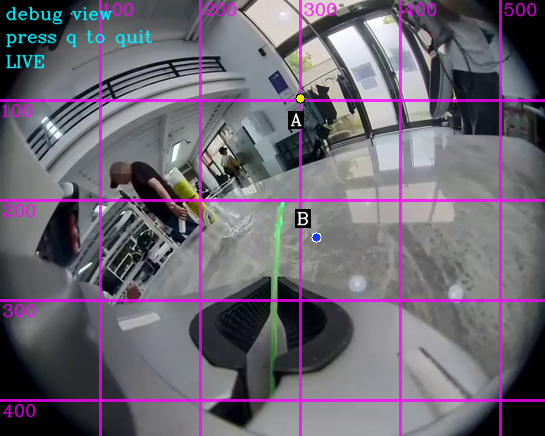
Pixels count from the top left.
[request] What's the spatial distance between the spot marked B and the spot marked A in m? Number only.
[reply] 3.113
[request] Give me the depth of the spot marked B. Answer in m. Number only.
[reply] 0.155
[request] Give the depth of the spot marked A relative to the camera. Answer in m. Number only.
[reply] 2.061
